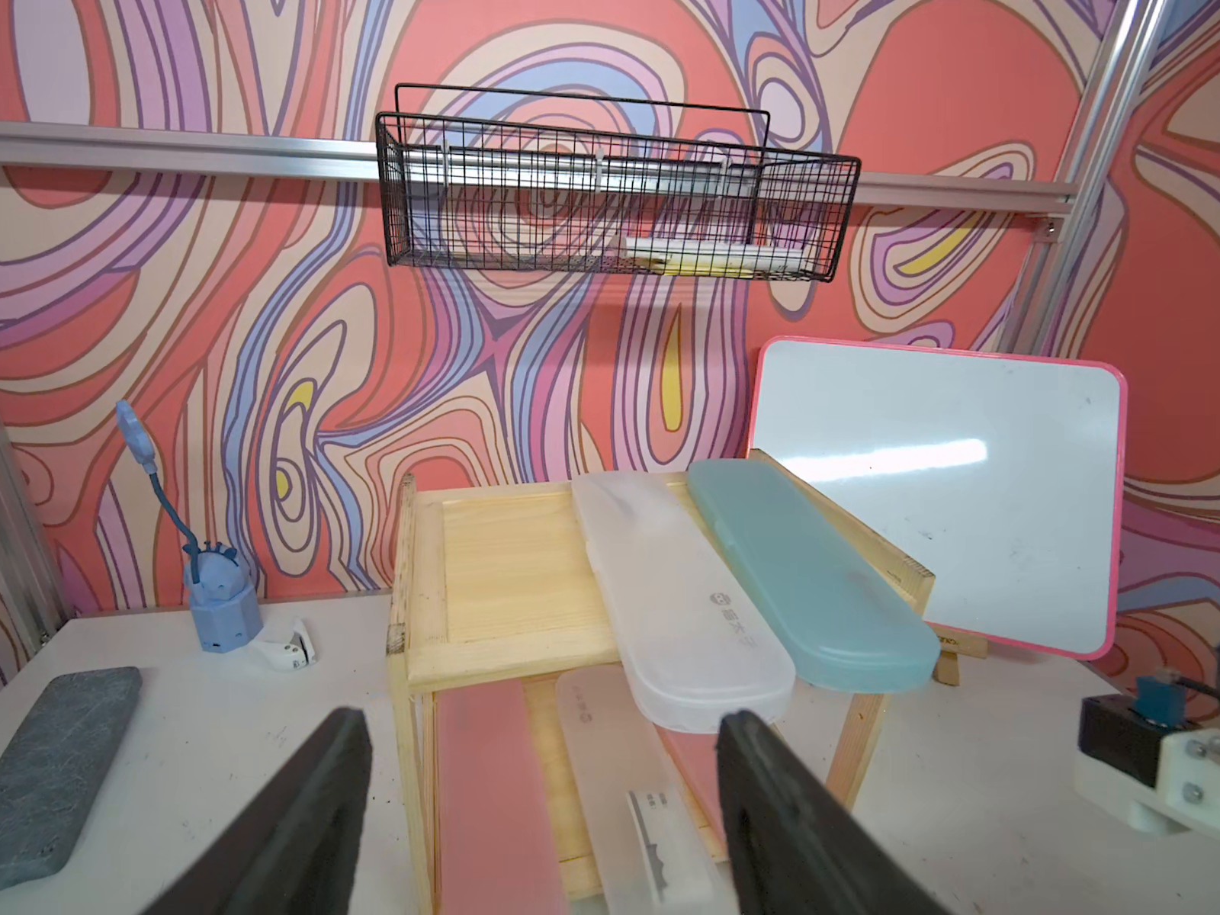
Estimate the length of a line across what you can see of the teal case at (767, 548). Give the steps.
Real size ~ 20.0 cm
Opposite edges: (689, 466), (902, 691)
Size in the image = sqrt((902 - 689)**2 + (691 - 466)**2) = 310 px
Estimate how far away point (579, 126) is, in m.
0.531
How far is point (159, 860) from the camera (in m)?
0.367
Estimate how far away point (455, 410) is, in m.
0.616
